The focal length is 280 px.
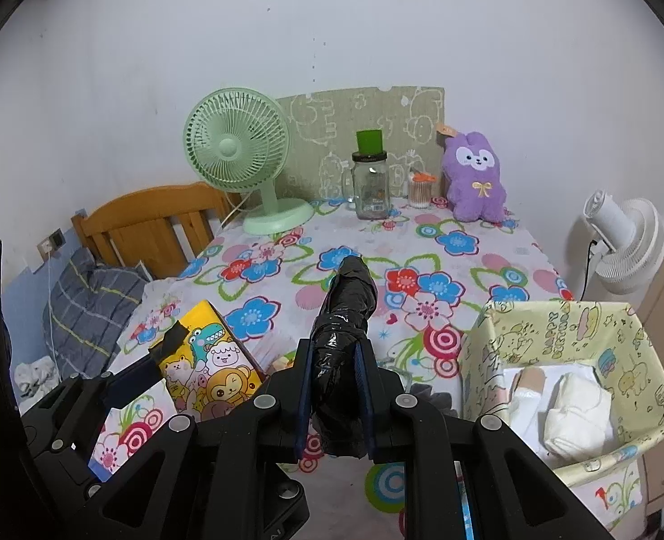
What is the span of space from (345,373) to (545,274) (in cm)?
43.2

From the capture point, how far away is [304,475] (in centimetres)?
19.4

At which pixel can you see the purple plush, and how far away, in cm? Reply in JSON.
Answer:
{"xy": [475, 182], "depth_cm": 49.5}

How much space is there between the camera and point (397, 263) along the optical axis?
17.14 inches

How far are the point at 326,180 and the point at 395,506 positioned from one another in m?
0.678

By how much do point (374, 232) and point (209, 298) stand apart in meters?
0.326

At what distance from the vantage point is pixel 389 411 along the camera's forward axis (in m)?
0.074

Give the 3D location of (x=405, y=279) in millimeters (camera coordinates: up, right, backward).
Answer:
(-14, 108, -399)

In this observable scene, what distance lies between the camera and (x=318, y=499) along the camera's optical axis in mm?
174

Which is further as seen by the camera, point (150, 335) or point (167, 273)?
point (167, 273)

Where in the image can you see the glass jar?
[372,186]

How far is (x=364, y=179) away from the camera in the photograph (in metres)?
0.528

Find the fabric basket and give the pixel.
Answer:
(570, 330)

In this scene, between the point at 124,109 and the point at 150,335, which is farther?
the point at 124,109

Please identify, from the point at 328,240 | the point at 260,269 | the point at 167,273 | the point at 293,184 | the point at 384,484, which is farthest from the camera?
the point at 167,273

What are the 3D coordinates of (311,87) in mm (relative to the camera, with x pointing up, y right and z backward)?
(432, -48, -551)

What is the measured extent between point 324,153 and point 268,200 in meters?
0.184

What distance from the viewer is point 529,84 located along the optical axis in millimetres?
429

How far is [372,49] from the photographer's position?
476mm

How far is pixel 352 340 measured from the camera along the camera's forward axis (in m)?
0.110
